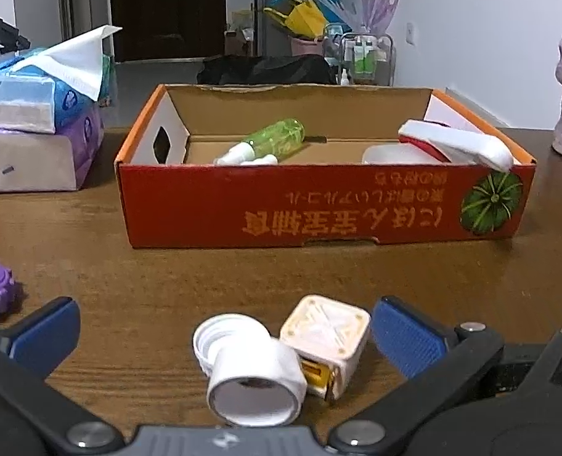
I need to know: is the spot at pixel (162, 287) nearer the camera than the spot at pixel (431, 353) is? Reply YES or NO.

NO

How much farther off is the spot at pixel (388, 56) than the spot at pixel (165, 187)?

1617 millimetres

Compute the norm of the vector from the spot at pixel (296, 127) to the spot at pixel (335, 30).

1873 millimetres

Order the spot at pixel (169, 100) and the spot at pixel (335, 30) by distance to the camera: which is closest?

The spot at pixel (169, 100)

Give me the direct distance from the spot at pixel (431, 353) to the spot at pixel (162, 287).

227 millimetres

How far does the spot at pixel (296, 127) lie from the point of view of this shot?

509 millimetres

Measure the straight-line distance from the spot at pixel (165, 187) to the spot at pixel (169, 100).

217 millimetres

